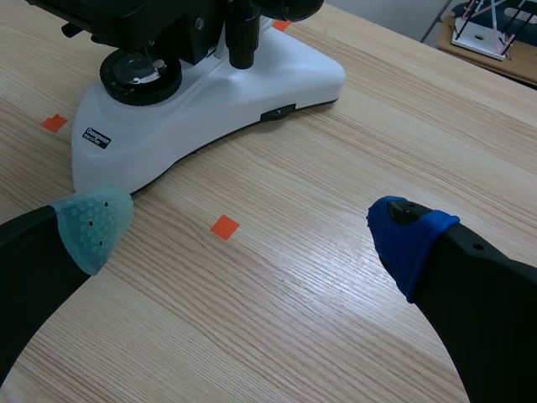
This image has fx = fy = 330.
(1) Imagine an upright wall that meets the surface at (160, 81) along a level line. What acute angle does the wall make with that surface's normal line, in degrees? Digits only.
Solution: 9
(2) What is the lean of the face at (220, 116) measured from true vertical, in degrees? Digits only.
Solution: 3
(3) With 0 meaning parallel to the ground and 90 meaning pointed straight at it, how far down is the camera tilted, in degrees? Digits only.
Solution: 61
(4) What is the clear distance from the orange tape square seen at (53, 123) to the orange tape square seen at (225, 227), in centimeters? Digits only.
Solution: 20
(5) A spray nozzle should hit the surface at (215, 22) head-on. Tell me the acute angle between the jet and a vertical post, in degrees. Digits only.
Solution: 80
